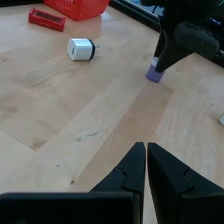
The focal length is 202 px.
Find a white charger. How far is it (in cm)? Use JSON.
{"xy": [80, 48], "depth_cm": 30.9}
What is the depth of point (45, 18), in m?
0.366
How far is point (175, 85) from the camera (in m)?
0.392
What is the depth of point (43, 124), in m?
0.213
